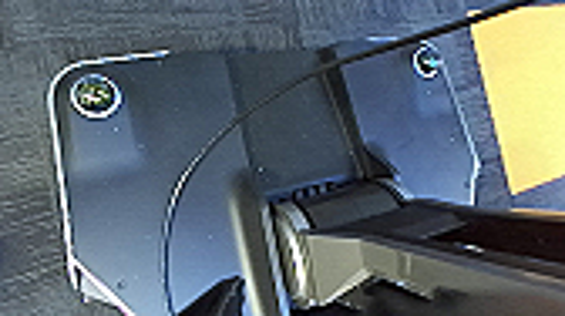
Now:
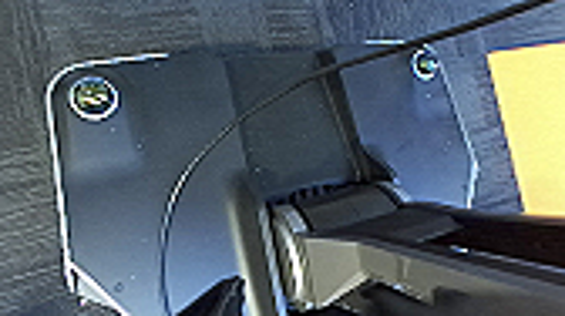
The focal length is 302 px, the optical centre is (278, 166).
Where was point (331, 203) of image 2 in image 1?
[333, 201]
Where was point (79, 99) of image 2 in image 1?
[81, 96]
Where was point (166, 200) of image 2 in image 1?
[168, 198]
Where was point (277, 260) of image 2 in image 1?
[280, 261]
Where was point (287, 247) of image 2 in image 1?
[290, 247]
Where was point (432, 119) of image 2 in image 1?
[433, 116]
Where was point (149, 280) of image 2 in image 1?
[152, 278]
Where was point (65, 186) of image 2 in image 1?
[68, 184]
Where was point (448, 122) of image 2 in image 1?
[449, 118]
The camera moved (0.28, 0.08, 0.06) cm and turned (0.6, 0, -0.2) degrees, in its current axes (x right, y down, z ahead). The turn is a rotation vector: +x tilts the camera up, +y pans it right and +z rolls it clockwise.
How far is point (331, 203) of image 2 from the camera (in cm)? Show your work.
Same point in image 1: (333, 201)
Lens distortion: small
Corrected for the turn = (333, 201) rotated by (-0.6, 0, 0.2) degrees = (333, 204)
Shift in x = 333 - 331 = 2 px, too small to triangulate
Depth by eye ≈ 37.1 cm
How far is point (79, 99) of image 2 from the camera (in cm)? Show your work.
Same point in image 1: (81, 96)
Lens distortion: small
Corrected for the turn = (81, 96) rotated by (-0.6, 0, 0.2) degrees = (82, 99)
Shift in x = 82 - 79 = 3 px, too small to triangulate
Depth by eye ≈ 36.5 cm
